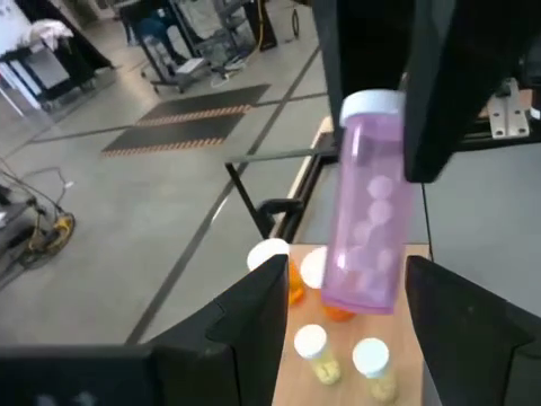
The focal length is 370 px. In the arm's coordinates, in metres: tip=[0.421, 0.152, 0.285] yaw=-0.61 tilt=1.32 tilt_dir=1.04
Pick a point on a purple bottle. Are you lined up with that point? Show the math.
Purple bottle: at (365, 249)
Where the gripper would land if lowered straight down: (349, 270)
Error right in the image ~ 0.006 m
Error up in the image ~ -0.003 m
Image right, in the arm's axes = (cos(yaw), sin(yaw)) = (cos(-0.61), sin(-0.61)) = (0.820, -0.573)
Image up, in the arm's axes = (-sin(yaw), cos(yaw)) = (0.573, 0.820)
Move = error right * image right + error up * image up = 0.006 * (0.820, -0.573) + (-0.003) * (0.573, 0.820) = (0.003, -0.006) m
Target = tip + move = (0.421, 0.152) + (0.003, -0.006) = (0.424, 0.146) m
Distance to move = sqrt(0.003**2 + (-0.006)**2) = 0.007 m
Lined up (within 0.02 m)? 0.007 < 0.02, so yes
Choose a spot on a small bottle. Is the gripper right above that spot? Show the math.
Small bottle: at (310, 337)
Where the gripper would land if lowered straight down: (349, 270)
Error right in the image ~ -0.064 m
Error up in the image ~ 0.098 m, after correcting for the viewing angle (in raw pixels, the point is below the landing spot)
Image right, in the arm's axes = (cos(yaw), sin(yaw)) = (cos(-0.61), sin(-0.61)) = (0.820, -0.573)
Image up, in the arm's axes = (-sin(yaw), cos(yaw)) = (0.573, 0.820)
Move = error right * image right + error up * image up = -0.064 * (0.820, -0.573) + 0.098 * (0.573, 0.820) = (0.004, 0.117) m
Target = tip + move = (0.421, 0.152) + (0.004, 0.117) = (0.425, 0.269) m
Distance to move = sqrt(0.004**2 + 0.117**2) = 0.117 m
Lined up (within 0.02 m)? 0.117 >= 0.02, so no
